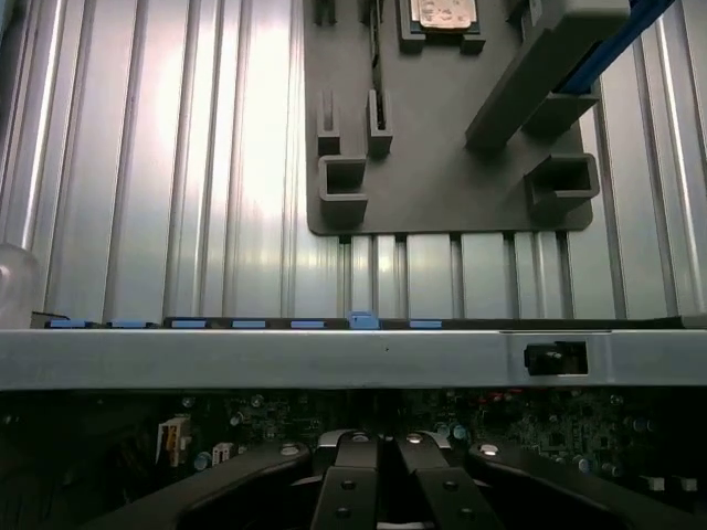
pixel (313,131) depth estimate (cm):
32.7
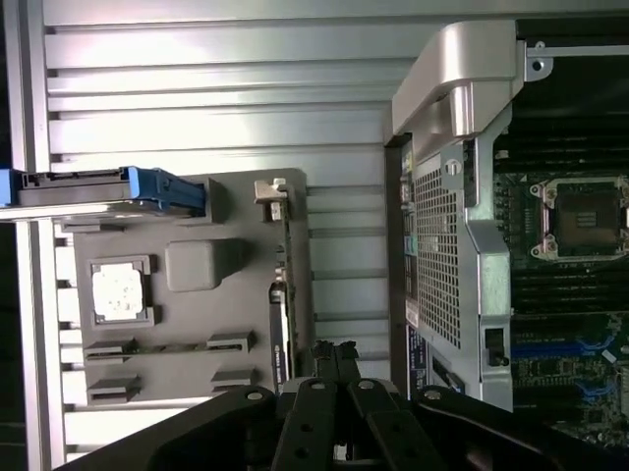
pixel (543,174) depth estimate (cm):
34.6
